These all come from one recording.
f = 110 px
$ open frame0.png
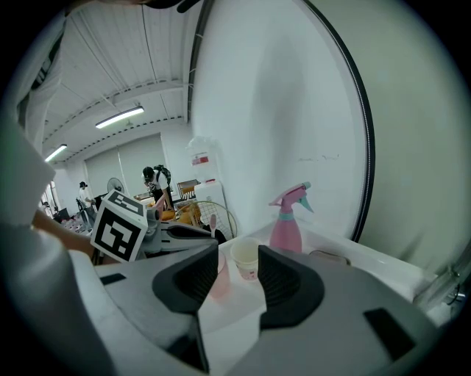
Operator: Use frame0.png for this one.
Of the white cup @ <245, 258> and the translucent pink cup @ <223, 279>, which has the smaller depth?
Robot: The translucent pink cup is closer.
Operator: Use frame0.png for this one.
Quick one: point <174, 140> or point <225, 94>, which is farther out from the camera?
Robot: Point <174, 140> is deeper.
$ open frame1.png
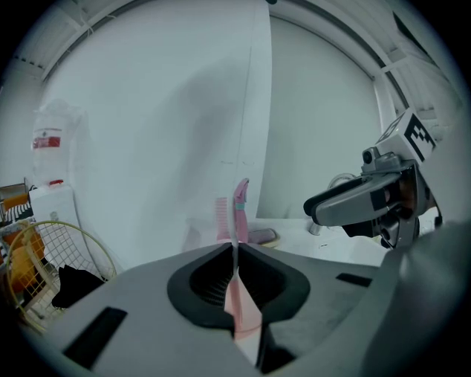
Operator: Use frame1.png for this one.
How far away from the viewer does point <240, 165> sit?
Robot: It's about 37.4 cm away.
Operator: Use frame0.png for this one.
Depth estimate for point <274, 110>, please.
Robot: About 32.0 cm from the camera.
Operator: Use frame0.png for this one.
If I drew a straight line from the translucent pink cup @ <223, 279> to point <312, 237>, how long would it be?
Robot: Around 26.7 cm, point to point.
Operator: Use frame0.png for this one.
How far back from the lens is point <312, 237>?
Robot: 27.4 cm from the camera.
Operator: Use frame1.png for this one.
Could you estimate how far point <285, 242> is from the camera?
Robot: Around 34.3 cm.
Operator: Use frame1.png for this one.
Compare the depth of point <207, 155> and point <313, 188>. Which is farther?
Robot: I think point <313, 188>.
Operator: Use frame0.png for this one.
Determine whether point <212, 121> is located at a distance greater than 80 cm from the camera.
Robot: yep
